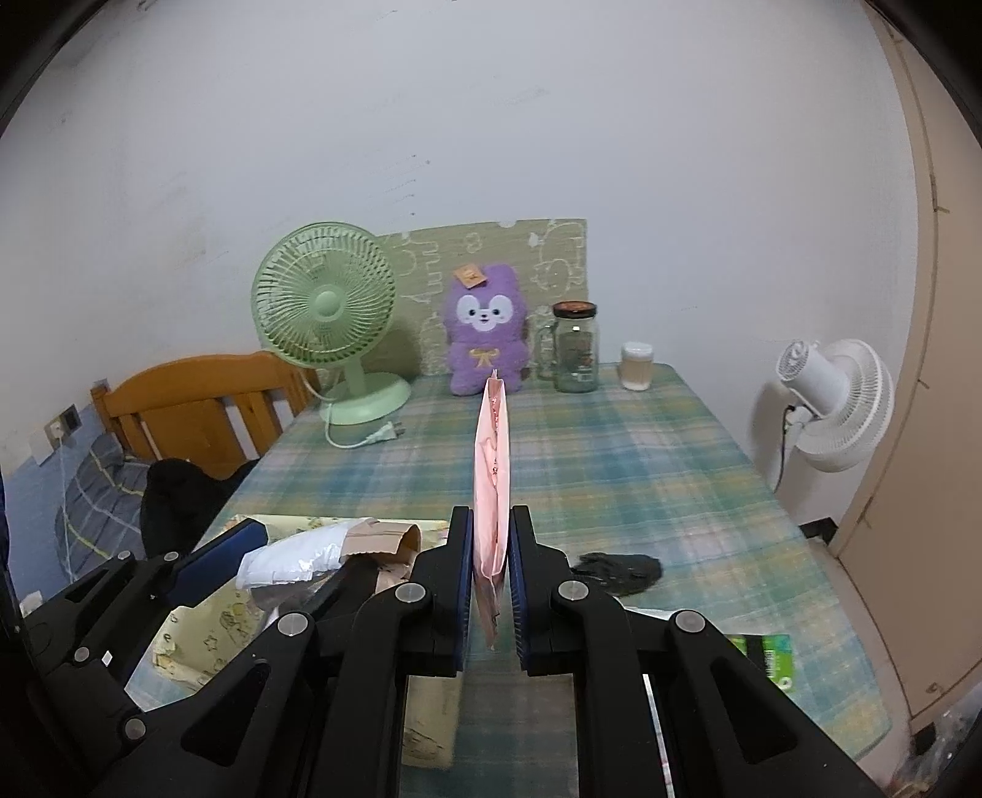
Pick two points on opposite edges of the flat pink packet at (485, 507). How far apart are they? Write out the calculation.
True span ~ 1.1 cm
Opposite edges: (472, 507), (510, 507)
Apparent span = 510 - 472 = 38 px
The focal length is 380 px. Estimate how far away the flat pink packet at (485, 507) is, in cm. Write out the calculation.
Depth = focal length * true span / apparent span = 380 * 1.1 / 38 = 11.0 cm
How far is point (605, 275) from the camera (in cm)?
63.3
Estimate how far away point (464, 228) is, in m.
0.602
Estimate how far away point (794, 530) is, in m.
0.298
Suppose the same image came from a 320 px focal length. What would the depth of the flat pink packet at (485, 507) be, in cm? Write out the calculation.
Depth = focal length * true span / apparent span = 320 * 1.1 / 38 = 9.3 cm
